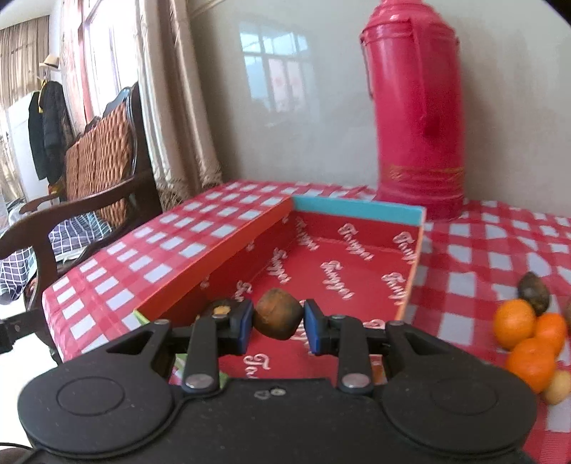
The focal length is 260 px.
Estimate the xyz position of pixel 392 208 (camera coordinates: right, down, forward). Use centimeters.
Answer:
(12.1, -3.6, 26.5)

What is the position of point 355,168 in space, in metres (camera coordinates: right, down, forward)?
(0.158, -0.152, 0.517)

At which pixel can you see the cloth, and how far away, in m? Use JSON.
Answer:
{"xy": [478, 257], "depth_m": 0.244}

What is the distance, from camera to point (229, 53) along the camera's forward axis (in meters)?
0.549

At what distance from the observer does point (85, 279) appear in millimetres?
332

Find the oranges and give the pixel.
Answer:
[530, 343]

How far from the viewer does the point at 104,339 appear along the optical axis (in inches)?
8.66

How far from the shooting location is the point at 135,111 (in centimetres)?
67.9

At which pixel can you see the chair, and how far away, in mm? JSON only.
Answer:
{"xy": [89, 186], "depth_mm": 1076}

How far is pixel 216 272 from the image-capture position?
0.241 m

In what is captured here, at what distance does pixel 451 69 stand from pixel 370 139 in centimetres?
23.9

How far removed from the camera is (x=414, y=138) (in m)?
0.294

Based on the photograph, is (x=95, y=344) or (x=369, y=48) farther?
(x=369, y=48)

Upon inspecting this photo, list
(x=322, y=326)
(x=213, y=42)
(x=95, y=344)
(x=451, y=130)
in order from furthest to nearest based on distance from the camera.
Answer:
(x=213, y=42), (x=451, y=130), (x=95, y=344), (x=322, y=326)

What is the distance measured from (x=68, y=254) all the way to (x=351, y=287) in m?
0.874

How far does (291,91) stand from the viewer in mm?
515

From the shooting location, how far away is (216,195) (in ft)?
1.908

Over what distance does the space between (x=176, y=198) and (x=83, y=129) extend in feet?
4.723

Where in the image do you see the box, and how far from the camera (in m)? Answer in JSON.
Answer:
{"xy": [359, 209], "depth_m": 0.291}

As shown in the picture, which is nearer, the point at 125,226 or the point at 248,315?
the point at 248,315

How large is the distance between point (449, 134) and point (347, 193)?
0.715 ft

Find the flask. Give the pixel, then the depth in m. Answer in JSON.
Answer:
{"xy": [416, 114], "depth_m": 0.275}
